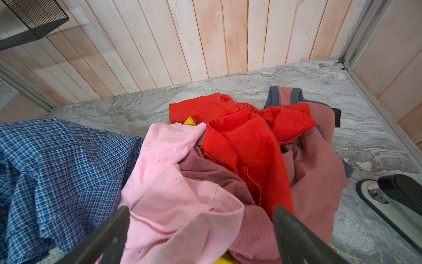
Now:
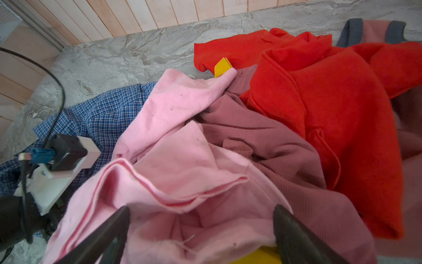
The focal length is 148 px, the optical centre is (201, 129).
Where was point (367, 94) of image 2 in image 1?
[268, 143]
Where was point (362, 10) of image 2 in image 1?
[279, 79]
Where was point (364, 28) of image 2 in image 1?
[279, 92]
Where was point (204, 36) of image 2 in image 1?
[177, 97]
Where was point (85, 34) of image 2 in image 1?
[75, 97]
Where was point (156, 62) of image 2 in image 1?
[139, 119]
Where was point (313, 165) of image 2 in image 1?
[240, 192]
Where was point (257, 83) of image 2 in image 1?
[206, 141]
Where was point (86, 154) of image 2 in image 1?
moved
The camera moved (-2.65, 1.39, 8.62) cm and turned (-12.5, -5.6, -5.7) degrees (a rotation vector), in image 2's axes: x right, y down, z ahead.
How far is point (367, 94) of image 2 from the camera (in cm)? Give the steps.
Match in image 1: (268, 143)
Lens distortion: small
Corrected for the turn = (268, 143) rotated by (12.5, 5.6, 5.7) degrees = (286, 118)
Parallax in x = 286 − 367 = -81 px
Pixels from centre = 286 − 201 = 85 px
Depth = (focal length × move right − pixels from centre × move ahead) / parallax = (148 × (-2.65) − 85 × 8.62) / (-81) = (-392.2 − 732.7) / (-81) = -1124.9 / (-81) = 13.9 cm
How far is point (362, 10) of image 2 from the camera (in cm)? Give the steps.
Match in image 1: (279, 79)
Lens distortion: small, but non-square pixels can throw off triangulation
Depth by eye ≈ 28.3 cm
